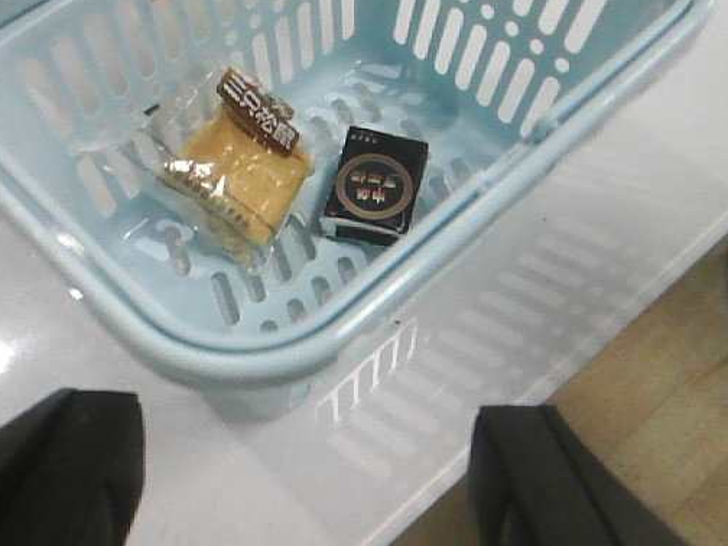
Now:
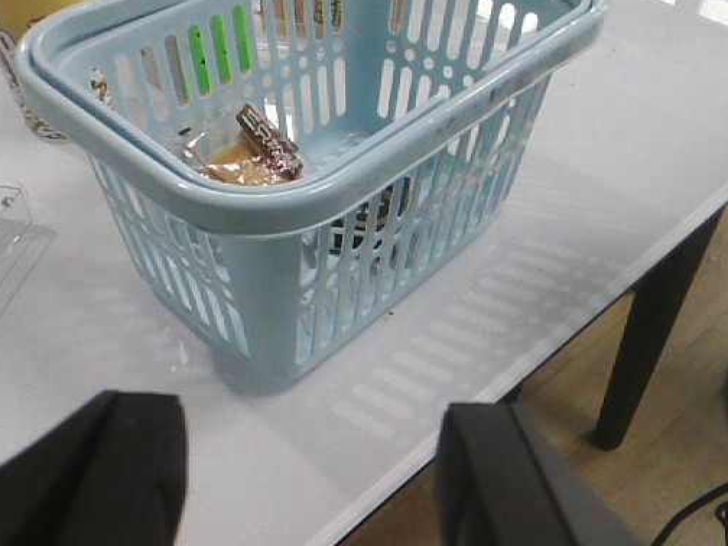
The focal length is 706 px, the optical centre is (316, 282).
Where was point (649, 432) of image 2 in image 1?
hidden
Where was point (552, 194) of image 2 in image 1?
[593, 152]
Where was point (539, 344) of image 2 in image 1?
[560, 363]
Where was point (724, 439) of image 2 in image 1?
[720, 307]
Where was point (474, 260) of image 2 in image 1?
[495, 247]
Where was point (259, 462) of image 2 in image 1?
[249, 510]
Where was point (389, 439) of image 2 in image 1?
[389, 484]
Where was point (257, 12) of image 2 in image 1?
out of view
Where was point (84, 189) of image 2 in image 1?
hidden
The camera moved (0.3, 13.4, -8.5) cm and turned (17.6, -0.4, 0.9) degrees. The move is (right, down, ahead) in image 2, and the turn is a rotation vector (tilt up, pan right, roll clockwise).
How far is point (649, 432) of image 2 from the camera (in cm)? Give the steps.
In image 1: hidden, so can't triangulate
Depth by eye ~ 130.0 cm
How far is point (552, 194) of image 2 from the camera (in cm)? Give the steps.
In image 1: (593, 152)
Lens distortion: small
Corrected for the turn = (593, 152) rotated by (-17.6, 0.4, -0.9) degrees = (596, 366)
Disparity in y = 366 - 194 = 172 px
Pixels from centre = 366 - 282 = 84 px
Depth = (focal length * move down - pixels from centre * move ahead) / disparity = (706 * 13.4 - 84 * (-8.5)) / 172 = (9460.4 - (-714)) / 172 = 10174.4 / 172 = 59.2 cm
